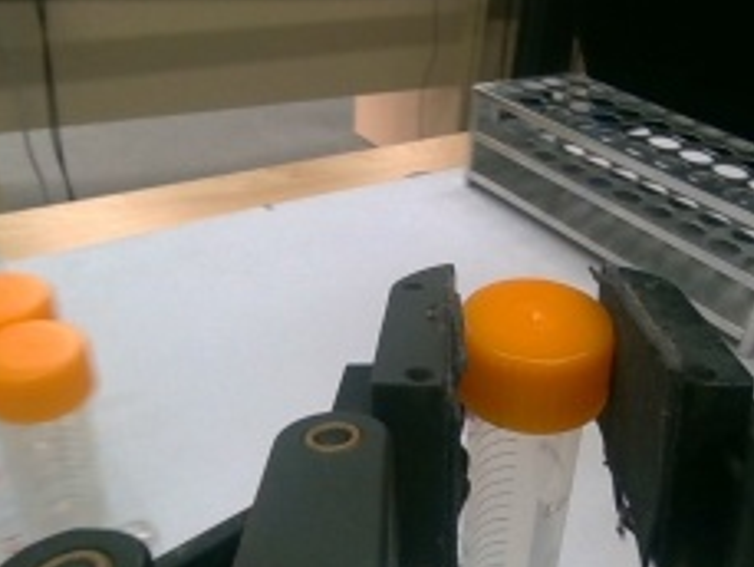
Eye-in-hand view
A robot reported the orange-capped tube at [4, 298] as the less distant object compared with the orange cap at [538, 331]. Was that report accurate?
no
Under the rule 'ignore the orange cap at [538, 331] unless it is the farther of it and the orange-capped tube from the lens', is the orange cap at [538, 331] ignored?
yes
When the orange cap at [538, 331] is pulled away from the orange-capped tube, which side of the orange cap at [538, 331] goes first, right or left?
right
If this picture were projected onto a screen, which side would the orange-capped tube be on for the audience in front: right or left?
left
